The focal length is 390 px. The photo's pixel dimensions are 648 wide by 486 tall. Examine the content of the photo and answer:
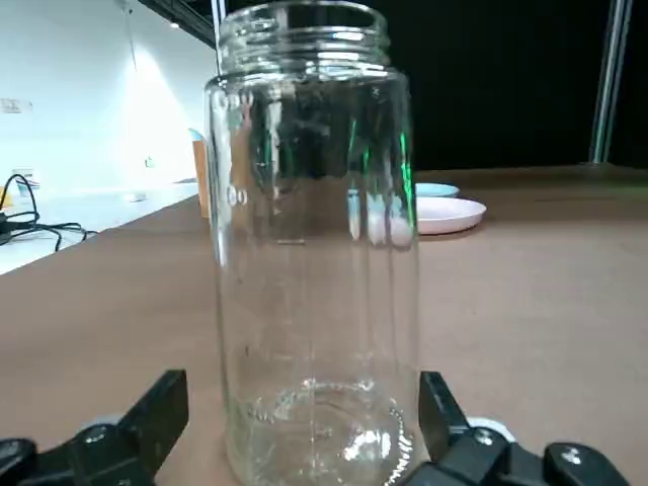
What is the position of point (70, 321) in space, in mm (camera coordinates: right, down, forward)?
(-202, 58, 308)

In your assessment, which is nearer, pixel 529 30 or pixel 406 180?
pixel 406 180

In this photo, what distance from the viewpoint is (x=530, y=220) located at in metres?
0.55

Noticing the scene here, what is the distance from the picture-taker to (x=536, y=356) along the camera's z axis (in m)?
0.23

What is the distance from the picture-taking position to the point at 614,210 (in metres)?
0.59

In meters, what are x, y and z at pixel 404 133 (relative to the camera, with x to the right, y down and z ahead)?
(0.026, -0.039, 0.132)

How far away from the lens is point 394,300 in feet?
0.65

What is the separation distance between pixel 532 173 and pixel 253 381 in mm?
1124

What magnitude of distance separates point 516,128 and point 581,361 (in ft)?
3.82

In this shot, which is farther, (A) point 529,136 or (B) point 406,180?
(A) point 529,136

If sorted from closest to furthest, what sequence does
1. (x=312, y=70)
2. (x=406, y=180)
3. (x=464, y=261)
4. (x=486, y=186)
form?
(x=312, y=70)
(x=406, y=180)
(x=464, y=261)
(x=486, y=186)

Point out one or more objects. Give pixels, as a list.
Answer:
- clear glass jar [309, 254]

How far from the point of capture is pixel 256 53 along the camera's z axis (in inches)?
4.50

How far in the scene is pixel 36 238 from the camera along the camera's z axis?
1.983 ft

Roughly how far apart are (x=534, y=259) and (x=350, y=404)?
0.32m

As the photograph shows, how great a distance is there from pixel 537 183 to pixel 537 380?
79.0 centimetres

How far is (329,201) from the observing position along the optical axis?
0.414ft

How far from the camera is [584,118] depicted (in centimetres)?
119.3
